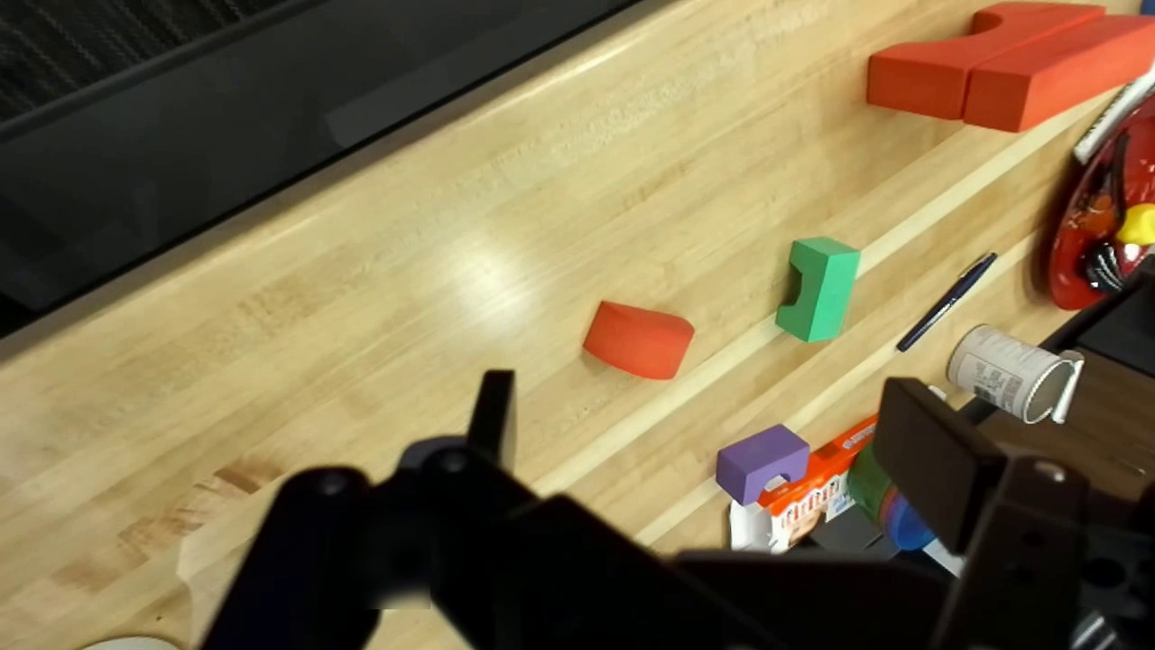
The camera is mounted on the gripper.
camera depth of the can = 70.7cm
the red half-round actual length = 6.8cm
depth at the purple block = 58.3cm
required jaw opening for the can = 7.4cm
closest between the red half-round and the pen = The red half-round
